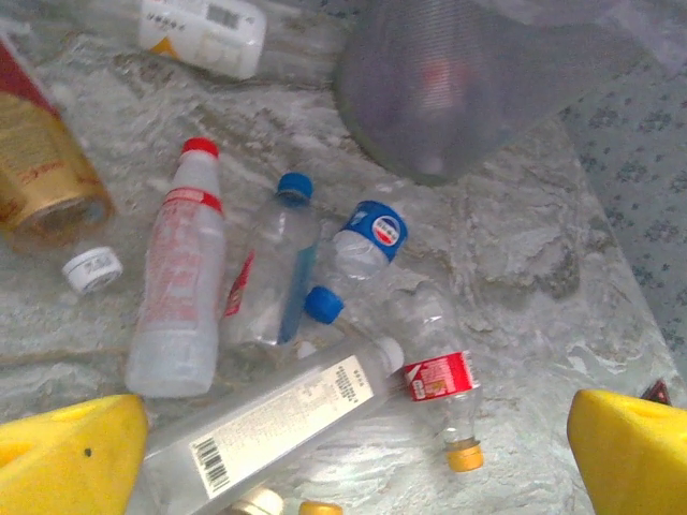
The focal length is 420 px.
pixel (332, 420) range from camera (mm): 283
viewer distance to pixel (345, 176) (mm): 450
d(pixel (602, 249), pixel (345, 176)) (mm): 454
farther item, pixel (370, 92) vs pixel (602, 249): pixel (602, 249)
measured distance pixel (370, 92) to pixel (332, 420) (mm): 319
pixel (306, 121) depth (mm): 452
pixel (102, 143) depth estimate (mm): 336
